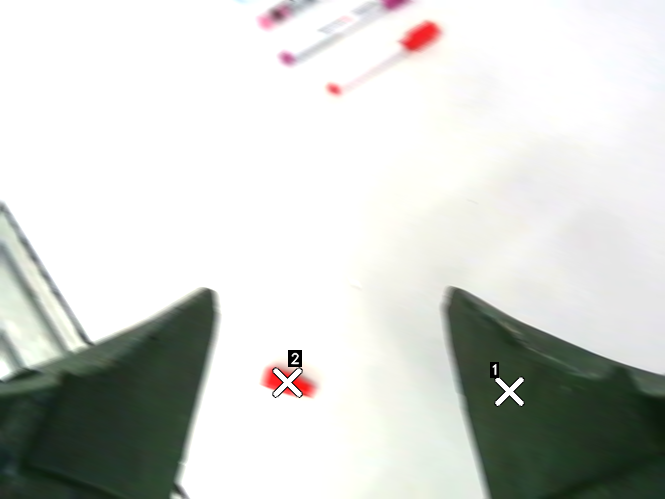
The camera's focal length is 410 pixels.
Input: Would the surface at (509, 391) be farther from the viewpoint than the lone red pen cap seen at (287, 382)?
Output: Nope
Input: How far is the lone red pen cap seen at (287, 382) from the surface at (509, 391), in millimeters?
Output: About 203mm
